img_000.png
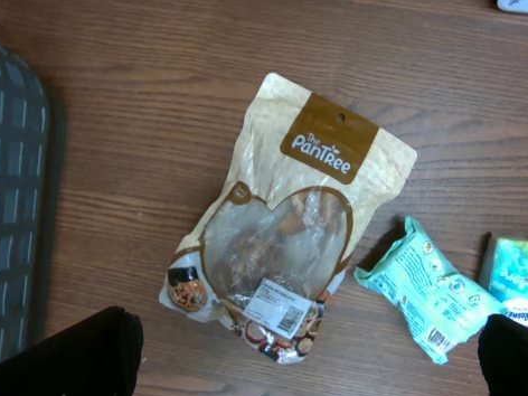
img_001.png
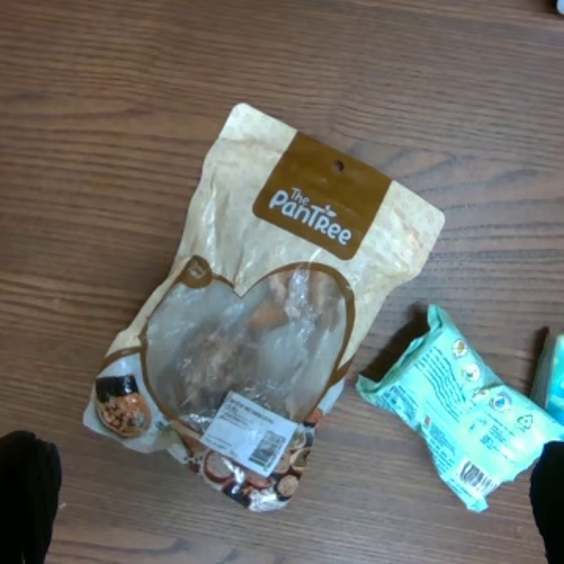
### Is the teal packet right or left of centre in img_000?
right

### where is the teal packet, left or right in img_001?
right

